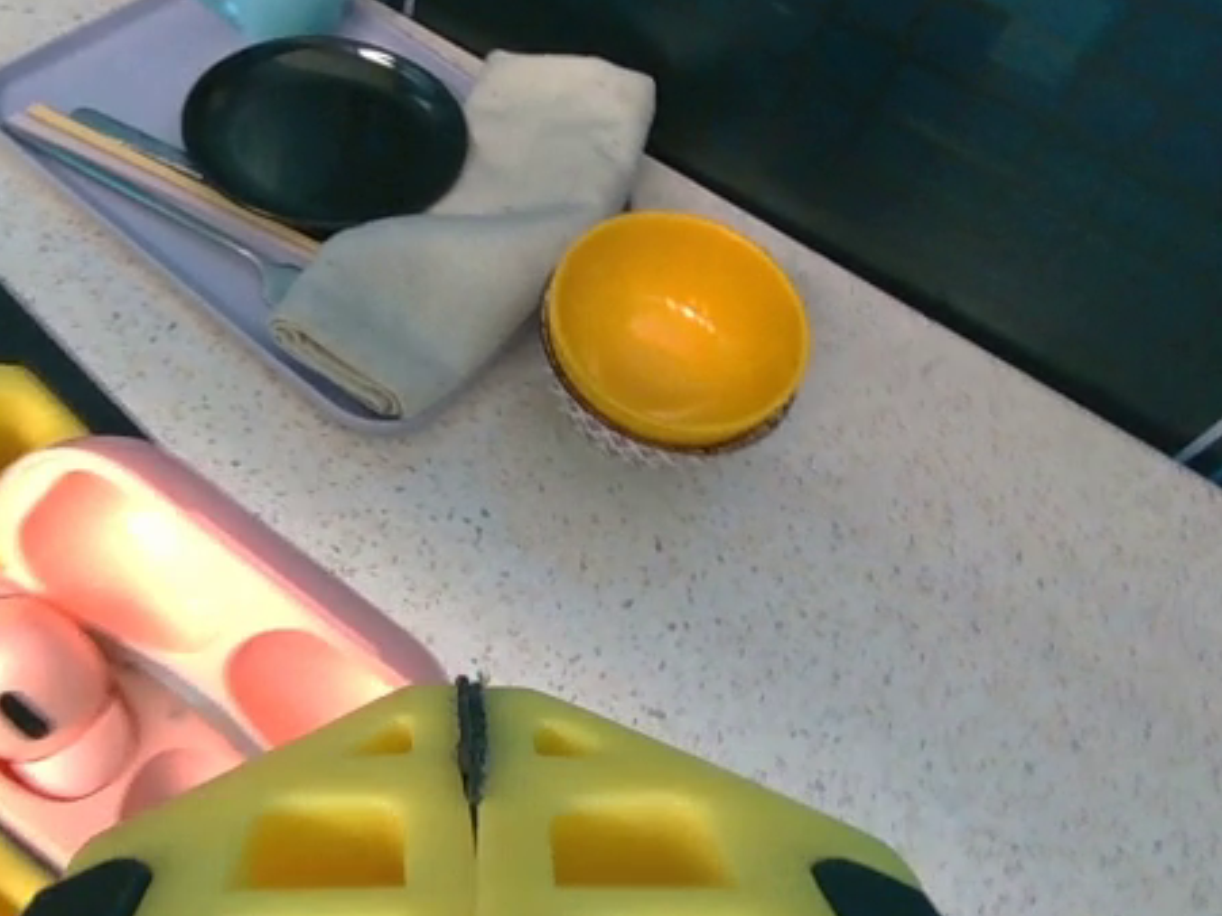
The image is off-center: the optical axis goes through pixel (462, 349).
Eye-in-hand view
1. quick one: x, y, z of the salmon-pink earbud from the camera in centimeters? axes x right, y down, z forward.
(-4.3, 3.4, 10.6)
